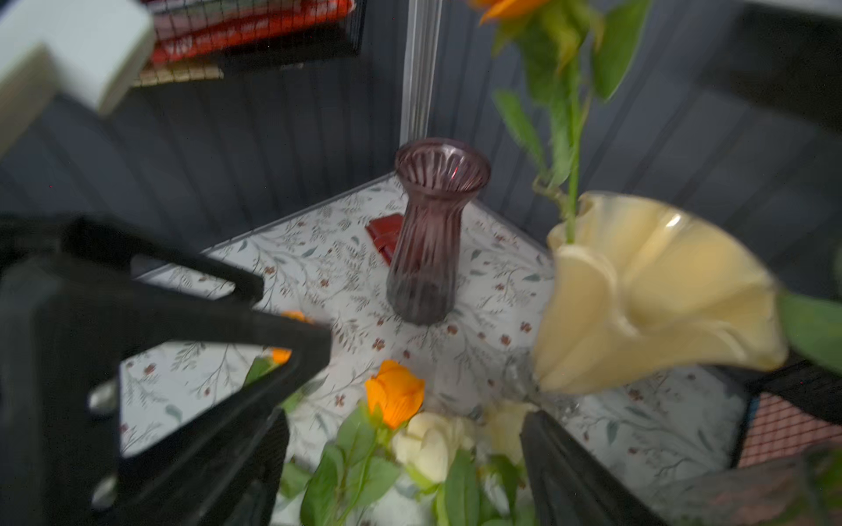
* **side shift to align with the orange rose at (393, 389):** Left 1.7 centimetres.
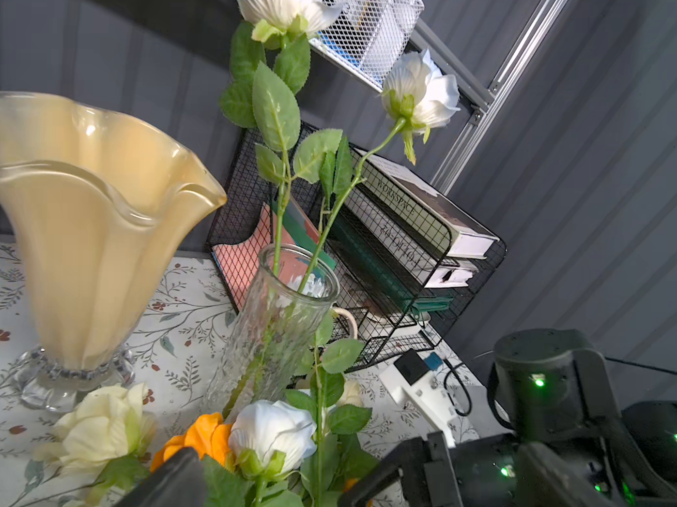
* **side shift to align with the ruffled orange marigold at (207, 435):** Left 12.7 centimetres.
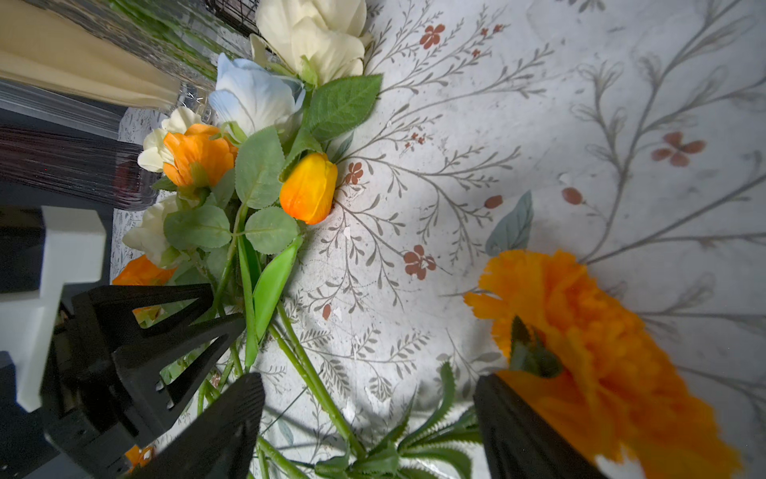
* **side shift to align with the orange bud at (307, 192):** Left 4.3 centimetres.
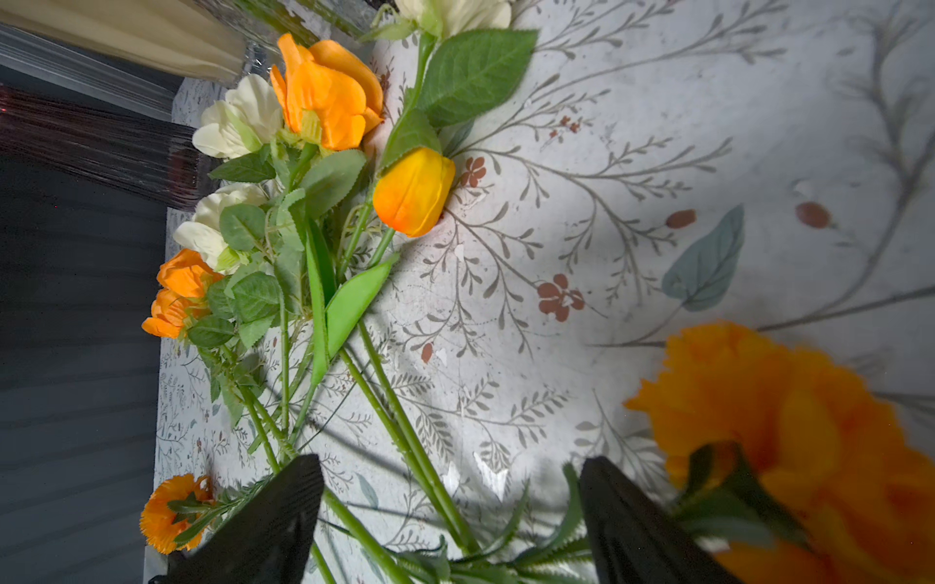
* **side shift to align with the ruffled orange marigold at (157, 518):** Left 30.4 centimetres.
